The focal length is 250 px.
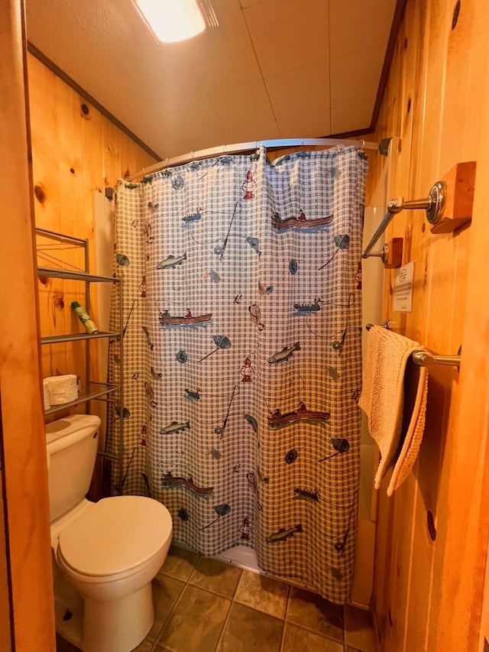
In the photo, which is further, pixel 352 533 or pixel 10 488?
pixel 352 533

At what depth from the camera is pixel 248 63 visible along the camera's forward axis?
3.76 feet

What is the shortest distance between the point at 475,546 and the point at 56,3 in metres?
1.91

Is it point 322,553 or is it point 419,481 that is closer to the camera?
point 419,481

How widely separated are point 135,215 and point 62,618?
1.91m

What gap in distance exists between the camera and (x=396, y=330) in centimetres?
92

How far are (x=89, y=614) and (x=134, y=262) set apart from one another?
5.08 ft

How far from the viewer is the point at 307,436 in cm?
113

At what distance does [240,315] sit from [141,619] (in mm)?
1324

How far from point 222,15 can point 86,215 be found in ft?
3.55

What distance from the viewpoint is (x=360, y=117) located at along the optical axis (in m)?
1.46

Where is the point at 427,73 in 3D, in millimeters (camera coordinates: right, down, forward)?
(503, -693, 692)

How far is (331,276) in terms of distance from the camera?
106 cm

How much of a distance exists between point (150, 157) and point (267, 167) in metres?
1.18

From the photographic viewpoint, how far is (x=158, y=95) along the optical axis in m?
1.32

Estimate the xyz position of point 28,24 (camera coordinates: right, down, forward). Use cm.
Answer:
(-88, -123, 102)

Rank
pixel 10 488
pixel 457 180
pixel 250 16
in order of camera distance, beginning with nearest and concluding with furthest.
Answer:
pixel 10 488 < pixel 457 180 < pixel 250 16

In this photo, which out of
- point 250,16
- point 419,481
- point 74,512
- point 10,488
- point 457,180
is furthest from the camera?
point 74,512

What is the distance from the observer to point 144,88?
1272 millimetres

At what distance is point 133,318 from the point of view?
1.43 metres

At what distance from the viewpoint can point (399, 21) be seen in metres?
0.97

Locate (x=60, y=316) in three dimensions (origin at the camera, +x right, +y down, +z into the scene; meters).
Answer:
(-0.95, -0.05, 1.30)
